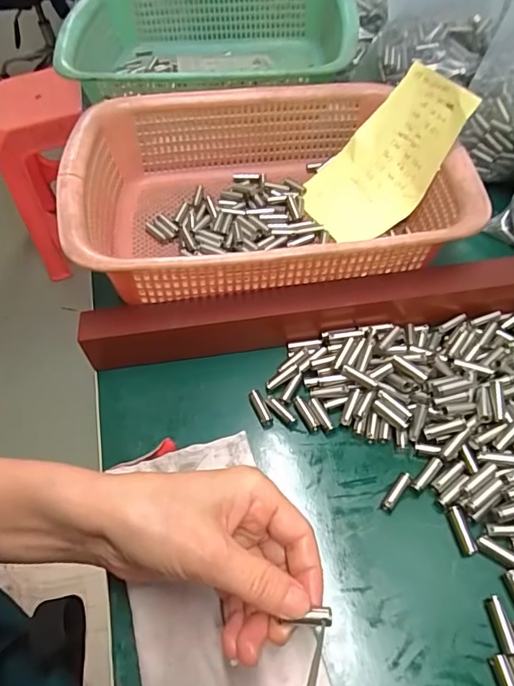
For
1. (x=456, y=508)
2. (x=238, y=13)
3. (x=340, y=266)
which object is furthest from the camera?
(x=238, y=13)

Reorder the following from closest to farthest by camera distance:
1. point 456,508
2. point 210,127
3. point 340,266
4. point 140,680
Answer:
point 140,680
point 456,508
point 340,266
point 210,127

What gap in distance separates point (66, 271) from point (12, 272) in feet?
0.573

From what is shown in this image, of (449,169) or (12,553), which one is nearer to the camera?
(12,553)

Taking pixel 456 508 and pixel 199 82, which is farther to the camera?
pixel 199 82

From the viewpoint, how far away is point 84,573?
0.393m

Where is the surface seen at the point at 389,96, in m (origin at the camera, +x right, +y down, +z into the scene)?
(0.118, -0.219, 0.423)

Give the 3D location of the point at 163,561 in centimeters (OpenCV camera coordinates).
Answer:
(-4.1, 9.5, 20.6)

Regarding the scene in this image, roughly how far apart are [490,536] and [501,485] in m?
0.029

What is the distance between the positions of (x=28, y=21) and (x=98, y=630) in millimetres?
2253

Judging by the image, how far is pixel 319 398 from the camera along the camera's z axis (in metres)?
0.317

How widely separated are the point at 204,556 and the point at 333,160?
37.6cm

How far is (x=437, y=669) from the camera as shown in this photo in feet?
0.749

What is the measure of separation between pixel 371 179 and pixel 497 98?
0.122m

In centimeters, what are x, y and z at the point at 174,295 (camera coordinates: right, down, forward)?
(-5.8, -3.3, 33.2)

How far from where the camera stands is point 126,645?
0.241 m

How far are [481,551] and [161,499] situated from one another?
0.575 feet

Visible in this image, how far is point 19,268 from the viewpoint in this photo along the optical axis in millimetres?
1486

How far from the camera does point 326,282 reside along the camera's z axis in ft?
1.108

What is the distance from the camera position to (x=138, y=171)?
449 mm

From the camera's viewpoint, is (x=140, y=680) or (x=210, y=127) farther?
(x=210, y=127)

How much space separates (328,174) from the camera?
451 millimetres

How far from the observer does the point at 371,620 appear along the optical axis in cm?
24.4
